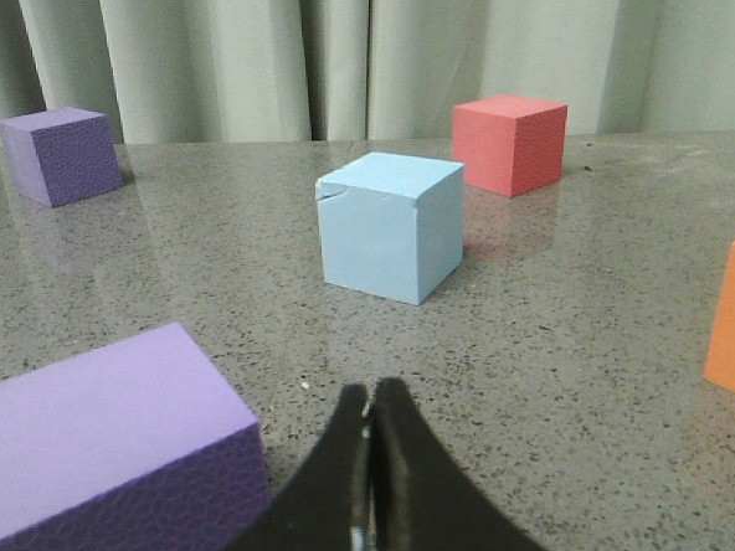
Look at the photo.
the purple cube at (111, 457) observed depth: 14.4 cm
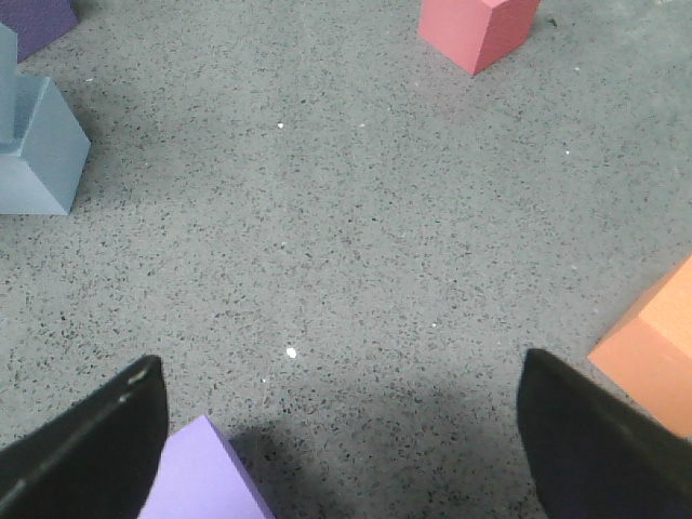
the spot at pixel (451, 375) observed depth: 29.5 cm
